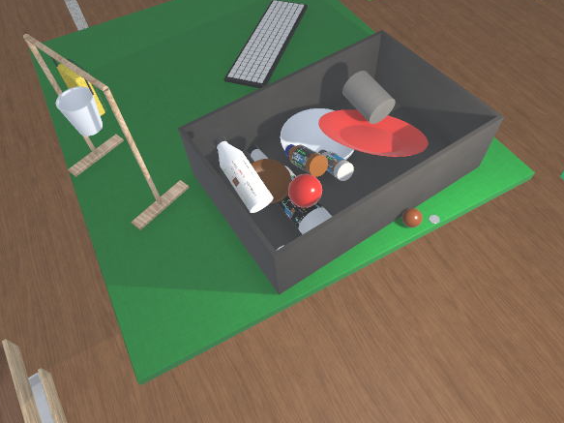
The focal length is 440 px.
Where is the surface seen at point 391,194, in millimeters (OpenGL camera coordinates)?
(224, 36, -902)

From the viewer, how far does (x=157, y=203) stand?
1.070 meters

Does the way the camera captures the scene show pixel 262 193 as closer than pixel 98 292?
Yes

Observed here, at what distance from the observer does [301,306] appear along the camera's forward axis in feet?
6.025

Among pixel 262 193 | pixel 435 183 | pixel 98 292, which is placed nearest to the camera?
pixel 262 193

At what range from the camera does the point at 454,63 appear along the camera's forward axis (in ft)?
8.655

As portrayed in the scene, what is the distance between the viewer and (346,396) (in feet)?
5.367

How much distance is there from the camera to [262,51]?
137.1cm

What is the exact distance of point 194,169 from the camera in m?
1.073

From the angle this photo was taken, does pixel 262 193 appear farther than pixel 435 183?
No

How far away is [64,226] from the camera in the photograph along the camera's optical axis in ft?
6.925

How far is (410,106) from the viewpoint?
1197 millimetres

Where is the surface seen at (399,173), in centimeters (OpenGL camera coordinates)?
(29.2, 9.4, -109.9)

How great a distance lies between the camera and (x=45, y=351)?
177.8 centimetres

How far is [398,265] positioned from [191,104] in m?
1.141

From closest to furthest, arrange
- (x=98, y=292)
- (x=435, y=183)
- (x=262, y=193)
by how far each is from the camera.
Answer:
(x=262, y=193), (x=435, y=183), (x=98, y=292)

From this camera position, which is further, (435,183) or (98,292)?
(98,292)

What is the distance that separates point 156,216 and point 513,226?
5.395 feet

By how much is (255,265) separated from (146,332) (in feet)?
0.870

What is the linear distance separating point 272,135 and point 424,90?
0.406 metres

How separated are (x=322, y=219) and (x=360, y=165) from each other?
9.74 inches

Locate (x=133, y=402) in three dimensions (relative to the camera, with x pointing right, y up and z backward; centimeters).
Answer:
(-55.5, -71.5, -165.7)

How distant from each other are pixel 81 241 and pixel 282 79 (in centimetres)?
144.5
